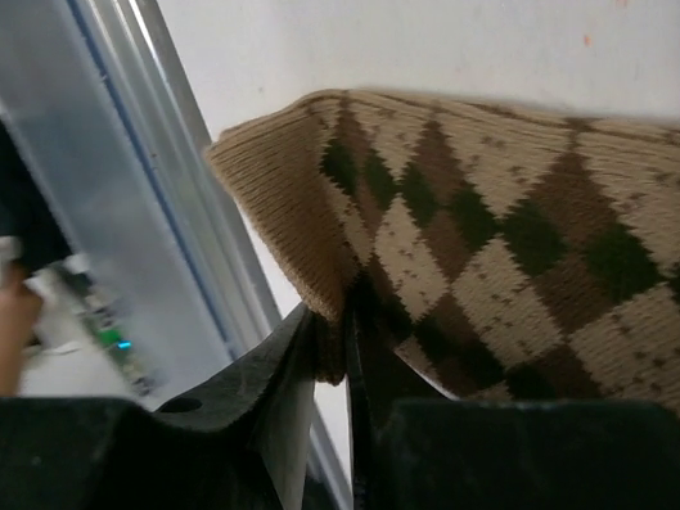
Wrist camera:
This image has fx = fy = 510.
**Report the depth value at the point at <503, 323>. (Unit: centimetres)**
It's about 10.7 cm away.

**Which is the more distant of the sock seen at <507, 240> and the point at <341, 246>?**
The point at <341, 246> is further.

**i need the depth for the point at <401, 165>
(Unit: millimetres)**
It's roughly 114 mm from the lens.

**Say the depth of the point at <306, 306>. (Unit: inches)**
Depth: 5.4 in.

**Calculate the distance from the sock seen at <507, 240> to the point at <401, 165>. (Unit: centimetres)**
~3.0 cm

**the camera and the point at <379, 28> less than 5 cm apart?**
No.

